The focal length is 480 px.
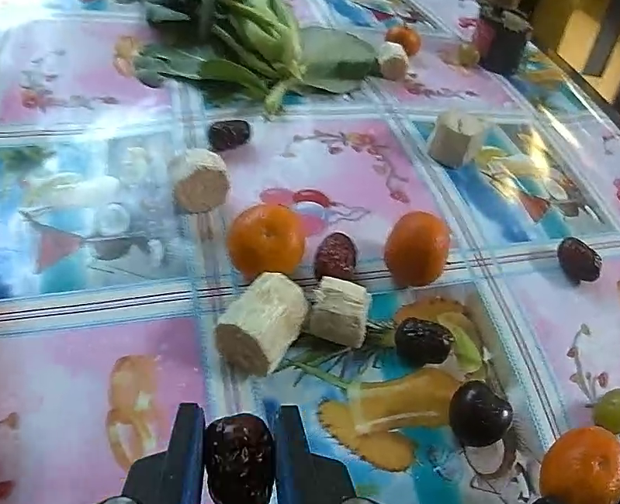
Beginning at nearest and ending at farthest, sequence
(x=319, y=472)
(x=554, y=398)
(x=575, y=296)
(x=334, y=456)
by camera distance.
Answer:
1. (x=319, y=472)
2. (x=334, y=456)
3. (x=554, y=398)
4. (x=575, y=296)

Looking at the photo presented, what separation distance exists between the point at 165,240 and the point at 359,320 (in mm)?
103

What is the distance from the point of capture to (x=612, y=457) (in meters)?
0.13

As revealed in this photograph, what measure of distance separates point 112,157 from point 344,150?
141 millimetres

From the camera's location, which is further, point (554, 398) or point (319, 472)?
point (554, 398)

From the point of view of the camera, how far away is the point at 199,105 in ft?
1.01

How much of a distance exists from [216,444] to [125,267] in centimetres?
13.7

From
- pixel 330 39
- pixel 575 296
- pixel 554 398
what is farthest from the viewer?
pixel 330 39

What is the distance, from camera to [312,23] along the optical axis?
0.42 metres

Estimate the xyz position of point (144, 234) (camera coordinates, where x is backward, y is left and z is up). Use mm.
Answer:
(-228, 82, 9)

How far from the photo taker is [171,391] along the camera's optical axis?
18.0 centimetres

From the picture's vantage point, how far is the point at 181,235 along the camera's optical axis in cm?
23.2

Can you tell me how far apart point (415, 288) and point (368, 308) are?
3.8cm

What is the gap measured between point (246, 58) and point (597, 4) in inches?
47.40

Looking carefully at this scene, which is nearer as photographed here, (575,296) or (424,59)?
(575,296)

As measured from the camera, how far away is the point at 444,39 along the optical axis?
1.460ft

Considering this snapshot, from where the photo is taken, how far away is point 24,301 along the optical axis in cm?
19.4

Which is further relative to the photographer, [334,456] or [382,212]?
[382,212]

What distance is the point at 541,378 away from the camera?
21.0 cm

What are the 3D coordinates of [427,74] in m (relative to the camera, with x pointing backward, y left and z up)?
(-0.386, -0.104, 0.153)

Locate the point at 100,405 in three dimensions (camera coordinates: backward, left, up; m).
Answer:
(-0.171, 0.083, -0.061)

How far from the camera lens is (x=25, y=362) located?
6.89 inches

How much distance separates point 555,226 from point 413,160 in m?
0.10
